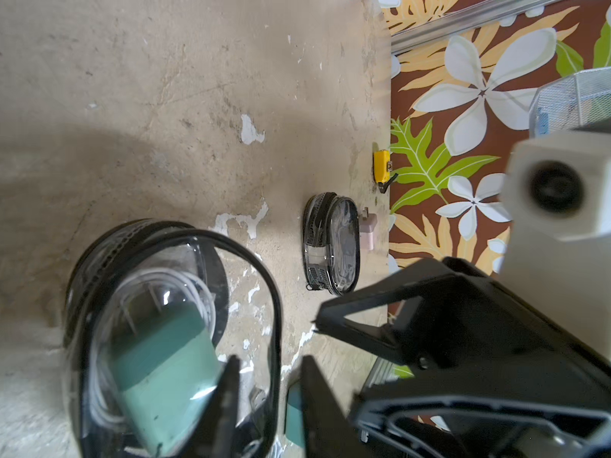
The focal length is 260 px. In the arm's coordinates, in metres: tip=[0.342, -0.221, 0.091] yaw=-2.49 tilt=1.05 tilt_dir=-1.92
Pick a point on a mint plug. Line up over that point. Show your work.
Mint plug: pixel (164, 357)
Spot straight below the gripper: (195, 343)
Offset right in the image ~ -0.015 m
Offset up in the image ~ -0.001 m
Image right, in the arm's axes = (cos(yaw), sin(yaw)) = (cos(-2.49), sin(-2.49)) = (-0.795, -0.606)
Image up, in the arm's axes = (-sin(yaw), cos(yaw)) = (0.606, -0.795)
Move = offset right * image right + offset up * image up = -0.015 * (-0.795, -0.606) + (-0.001) * (0.606, -0.795) = (0.011, 0.010) m
New position = tip + move = (0.342, -0.221) + (0.011, 0.010) = (0.353, -0.211) m
Distance to move = sqrt(0.011**2 + 0.010**2) = 0.015 m
Already lined up (within 0.02 m)? 0.015 < 0.02, so yes
